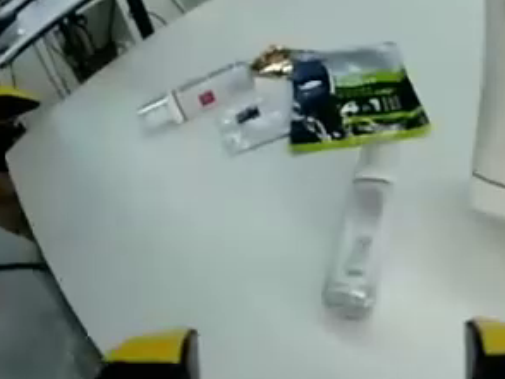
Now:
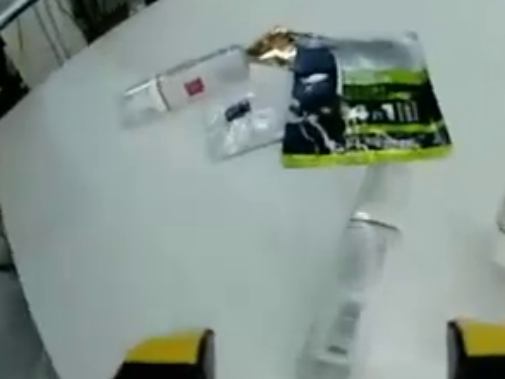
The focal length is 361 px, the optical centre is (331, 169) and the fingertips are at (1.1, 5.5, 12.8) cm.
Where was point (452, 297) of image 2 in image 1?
[444, 239]
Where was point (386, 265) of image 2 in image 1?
[387, 219]
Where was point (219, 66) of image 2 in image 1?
[227, 79]
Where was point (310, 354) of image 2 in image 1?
[331, 285]
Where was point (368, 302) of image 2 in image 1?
[376, 239]
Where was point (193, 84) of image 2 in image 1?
[205, 96]
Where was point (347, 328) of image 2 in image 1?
[361, 256]
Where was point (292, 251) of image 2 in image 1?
[306, 218]
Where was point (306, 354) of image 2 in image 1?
[328, 285]
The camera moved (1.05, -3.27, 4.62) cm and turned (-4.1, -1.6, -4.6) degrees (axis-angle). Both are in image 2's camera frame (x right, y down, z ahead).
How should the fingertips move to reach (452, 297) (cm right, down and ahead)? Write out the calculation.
In image 1: (444, 239)
Lens distortion: too large to triangulate
Depth by eye ≈ 17.4 cm
Right of the camera ≈ 6.4 cm
Down from the camera ≈ 6.8 cm
From the fingertips = (right, down, depth) - fingertips = (6.4, 6.8, 17.4) - (1.1, 5.5, 12.8) = (5.3, 1.3, 4.6) cm
If I closed now, would that point be between the fingertips? no
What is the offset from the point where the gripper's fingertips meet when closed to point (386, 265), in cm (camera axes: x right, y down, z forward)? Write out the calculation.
In image 1: (387, 219)
Lens distortion: small
Corrected for the turn = (387, 219) rotated by (4.1, 1.6, 4.6) degrees = (394, 198)
Shift in y = 198 - 265 = -67 px
Pixels from centre = 198 - 169 = 29 px
Depth = (focal length × move down - pixels from centre × move ahead) / shift = (361 × (-3.27) - 29 × 4.62) / (-67) = (-1180.47 - 133.98) / (-67) = -1314.45 / (-67) = 19.6 cm
Right of the camera ≈ 3.1 cm
Down from the camera ≈ 5.4 cm
From the fingertips = (right, down, depth) - fingertips = (3.1, 5.4, 19.6) - (1.1, 5.5, 12.8) = (2.0, -0.1, 6.8) cm
If I closed now, would that point be between the fingertips? no
